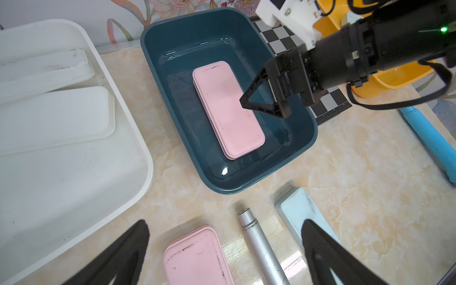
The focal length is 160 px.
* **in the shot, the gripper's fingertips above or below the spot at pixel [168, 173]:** below
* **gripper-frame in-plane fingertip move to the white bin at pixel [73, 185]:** 25.9 centimeters to the left, then 10.1 centimeters down
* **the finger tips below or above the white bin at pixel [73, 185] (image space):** below
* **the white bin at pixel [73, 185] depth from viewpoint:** 27.2 centimeters
